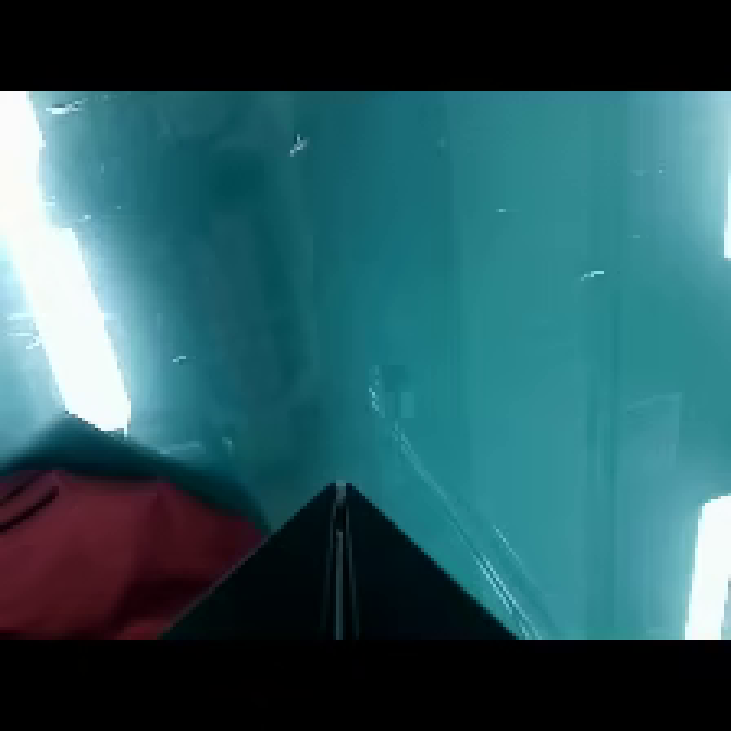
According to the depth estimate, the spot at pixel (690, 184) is 330 mm from the camera.
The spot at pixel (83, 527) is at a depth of 322 mm.
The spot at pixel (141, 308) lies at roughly 301 mm from the camera.
